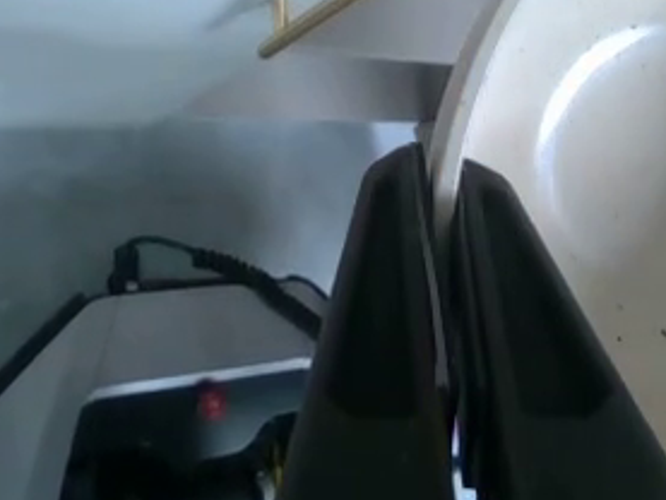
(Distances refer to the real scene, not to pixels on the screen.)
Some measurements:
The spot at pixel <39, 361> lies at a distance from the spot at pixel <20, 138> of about 10.6 inches.
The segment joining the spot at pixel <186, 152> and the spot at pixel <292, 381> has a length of 12.4 inches.
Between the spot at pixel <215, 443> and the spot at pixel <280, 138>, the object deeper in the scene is the spot at pixel <280, 138>.
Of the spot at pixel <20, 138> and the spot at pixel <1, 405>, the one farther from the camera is the spot at pixel <20, 138>.
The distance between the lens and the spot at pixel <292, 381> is 34.5 inches.
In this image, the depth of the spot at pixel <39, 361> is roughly 30.6 inches.
